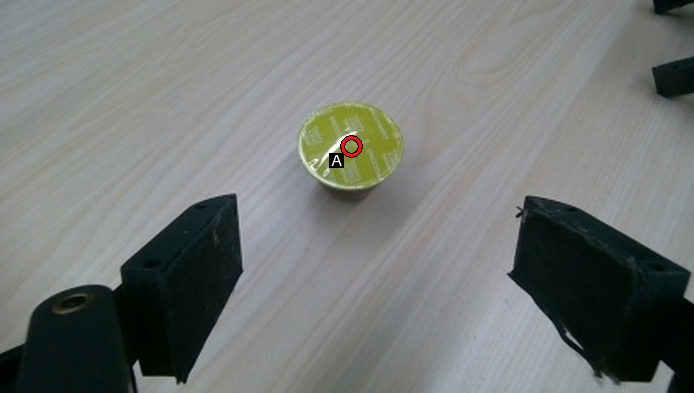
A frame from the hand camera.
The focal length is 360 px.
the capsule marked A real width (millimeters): 52
